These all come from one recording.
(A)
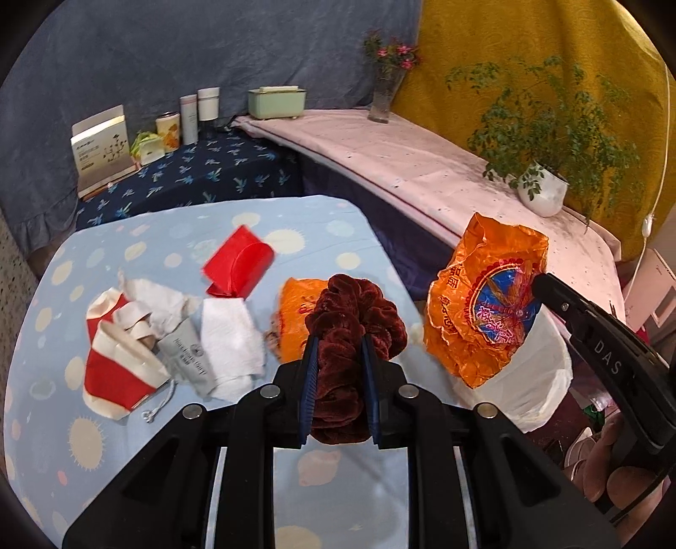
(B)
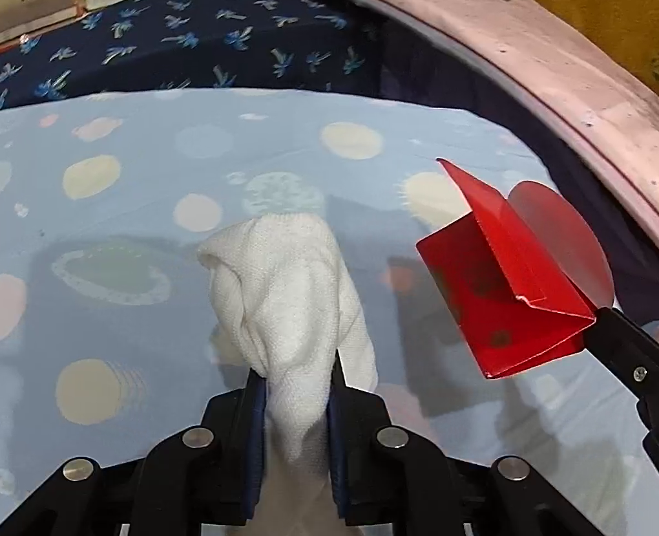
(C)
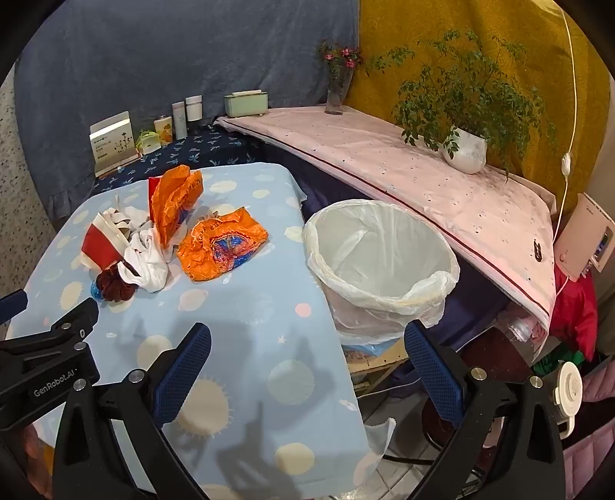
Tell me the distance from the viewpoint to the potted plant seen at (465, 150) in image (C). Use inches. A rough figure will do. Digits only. 22
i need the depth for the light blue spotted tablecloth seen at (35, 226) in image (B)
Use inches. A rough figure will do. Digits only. 8
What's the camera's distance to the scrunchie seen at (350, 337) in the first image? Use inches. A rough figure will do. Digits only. 4
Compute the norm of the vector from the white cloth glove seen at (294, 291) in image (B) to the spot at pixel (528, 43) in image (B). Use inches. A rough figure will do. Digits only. 26
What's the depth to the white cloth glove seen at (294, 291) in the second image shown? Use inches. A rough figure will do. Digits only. 4
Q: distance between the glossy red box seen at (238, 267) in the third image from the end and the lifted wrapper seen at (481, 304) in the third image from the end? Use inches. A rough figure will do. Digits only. 10
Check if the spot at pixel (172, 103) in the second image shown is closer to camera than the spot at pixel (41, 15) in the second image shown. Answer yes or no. yes
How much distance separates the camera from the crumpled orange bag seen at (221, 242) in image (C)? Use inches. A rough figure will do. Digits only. 13
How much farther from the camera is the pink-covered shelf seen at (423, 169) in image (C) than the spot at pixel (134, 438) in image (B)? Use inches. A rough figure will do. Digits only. 17
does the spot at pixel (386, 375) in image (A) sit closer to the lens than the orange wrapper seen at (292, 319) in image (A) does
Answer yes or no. yes
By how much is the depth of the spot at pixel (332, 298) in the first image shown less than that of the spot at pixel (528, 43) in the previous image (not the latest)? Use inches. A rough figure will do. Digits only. 16
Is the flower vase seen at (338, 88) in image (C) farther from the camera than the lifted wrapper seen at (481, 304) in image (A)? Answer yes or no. yes
